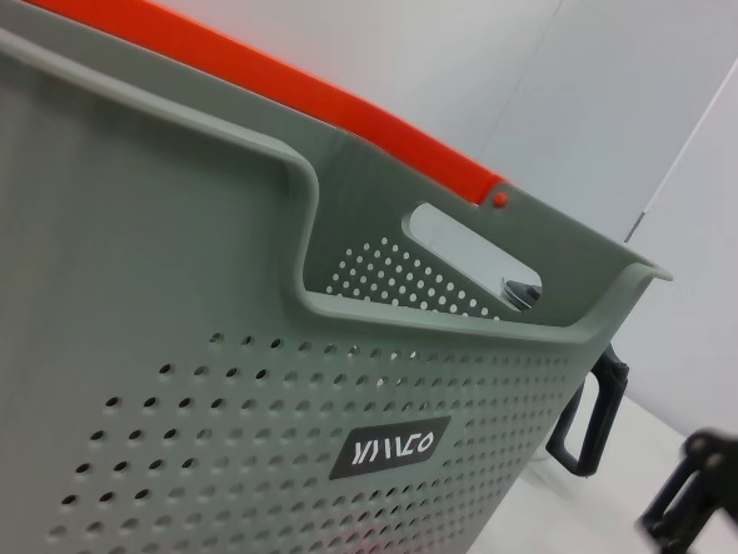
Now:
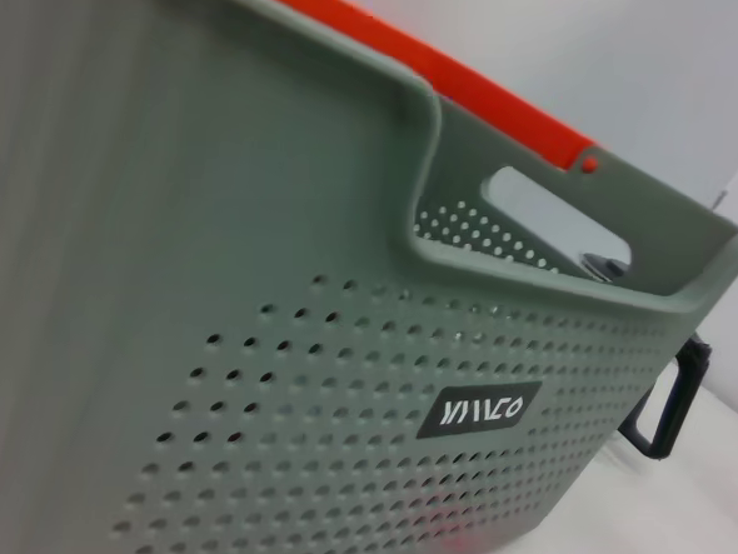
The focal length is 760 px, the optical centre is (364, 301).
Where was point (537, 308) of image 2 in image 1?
[438, 348]
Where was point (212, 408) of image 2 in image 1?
[115, 468]
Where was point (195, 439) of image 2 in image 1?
[101, 499]
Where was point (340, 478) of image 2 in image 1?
[255, 524]
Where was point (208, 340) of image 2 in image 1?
[106, 404]
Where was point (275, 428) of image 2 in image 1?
[183, 482]
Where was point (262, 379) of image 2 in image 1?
[165, 436]
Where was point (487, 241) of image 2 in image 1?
[410, 275]
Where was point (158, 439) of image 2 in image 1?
[62, 502]
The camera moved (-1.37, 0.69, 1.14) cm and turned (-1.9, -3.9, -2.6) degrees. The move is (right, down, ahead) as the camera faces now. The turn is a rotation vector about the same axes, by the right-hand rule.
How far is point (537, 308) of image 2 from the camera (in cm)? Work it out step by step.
Same point in image 1: (438, 348)
Lens distortion: small
With the camera's turn undone = (438, 348) rotated by (1.9, 3.9, 2.6) degrees = (489, 328)
Disparity in x = 489 - 537 = -48 px
Pixels from centre = 489 - 364 = 125 px
Depth = (focal length · move right - pixels from centre · move ahead) / disparity = (760 · (-1.37) - 125 · 1.14) / (-48) = (-1041.2 - 142.5) / (-48) = -1183.7 / (-48) = 24.7 cm
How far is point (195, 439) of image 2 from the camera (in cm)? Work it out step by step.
Same point in image 1: (101, 499)
Lens distortion: small
With the camera's turn undone = (101, 499) rotated by (1.9, 3.9, 2.6) degrees = (152, 458)
Disparity in x = 152 - 195 = -43 px
Pixels from centre = 152 - 364 = -212 px
Depth = (focal length · move right - pixels from centre · move ahead) / disparity = (760 · (-1.37) - (-212) · 1.14) / (-43) = (-1041.2 - (-241.68)) / (-43) = -799.52 / (-43) = 18.6 cm
